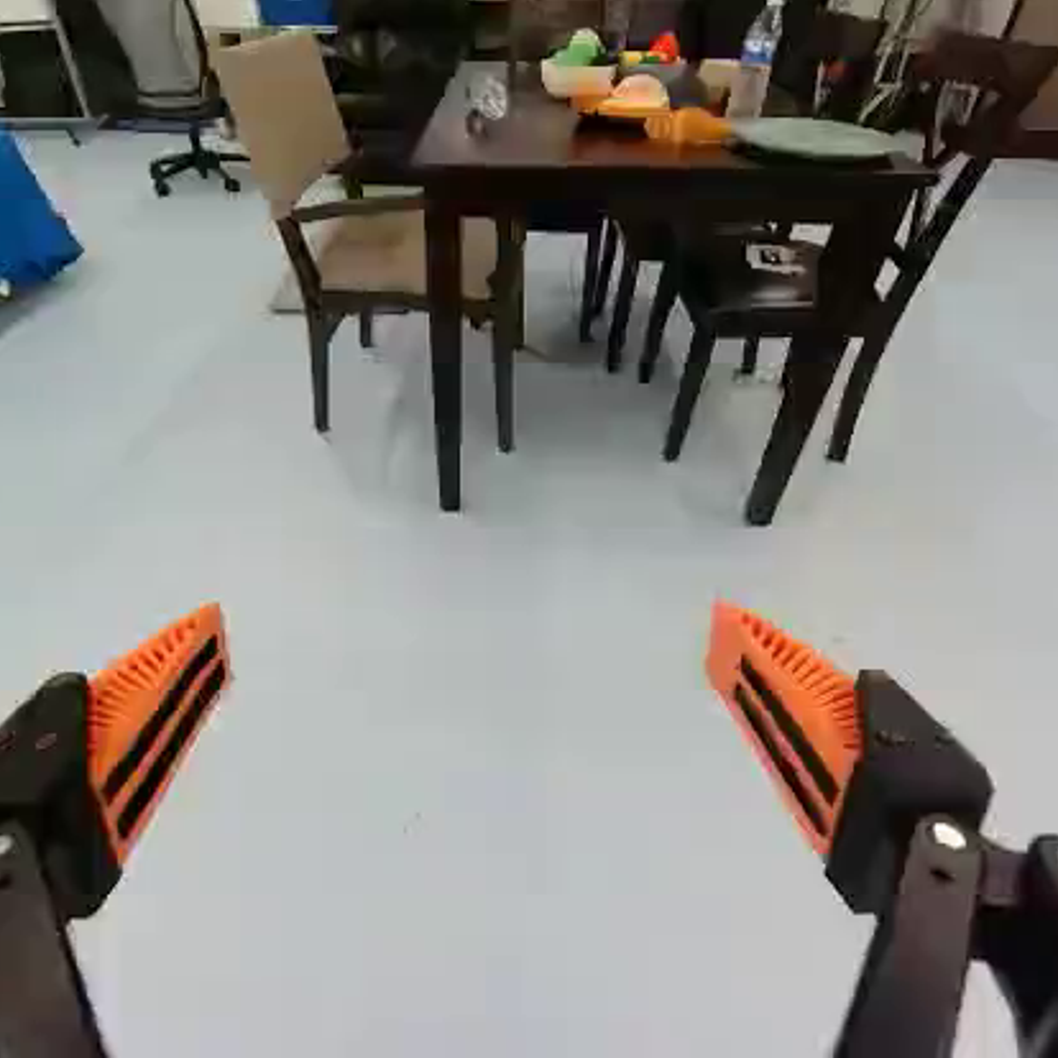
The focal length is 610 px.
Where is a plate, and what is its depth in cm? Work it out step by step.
Pixel: (783, 136)
Edges: (734, 129), (901, 150)
Span in the image = √((901 - 734)² + (150 - 129)²) = 168 px
True span ≈ 24.2 cm
Distance = focal length · true span / span in the image = 610 · 24.2 / 168 = 87.9 cm
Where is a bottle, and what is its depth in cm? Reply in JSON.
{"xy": [747, 93], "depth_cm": 105.5}
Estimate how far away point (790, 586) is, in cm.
120.4
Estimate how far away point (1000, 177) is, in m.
3.575
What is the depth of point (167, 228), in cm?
273.8
